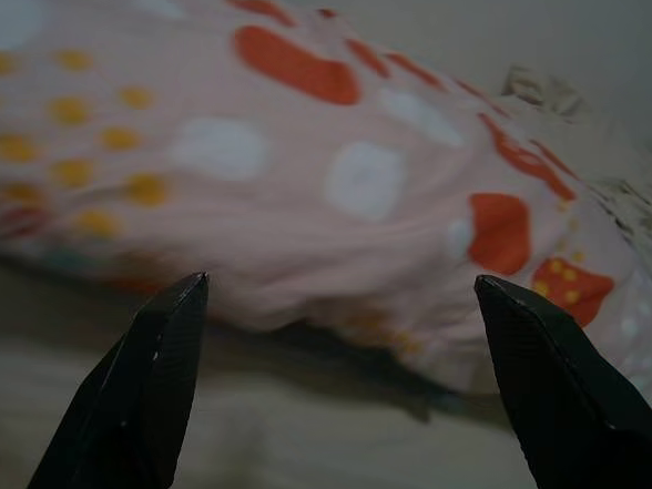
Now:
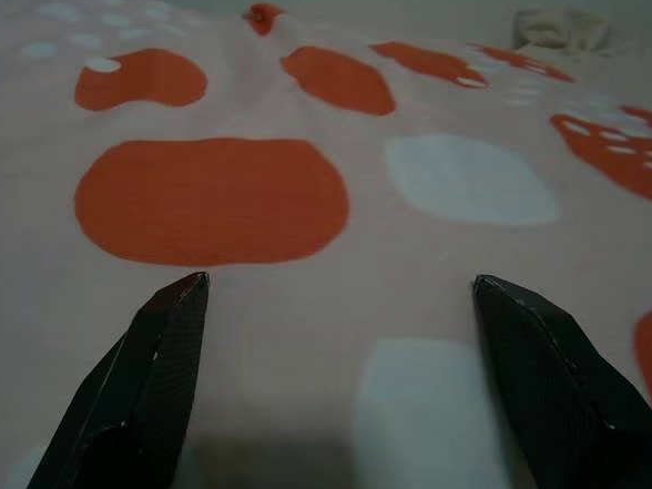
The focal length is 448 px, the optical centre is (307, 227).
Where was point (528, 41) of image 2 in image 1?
[513, 92]
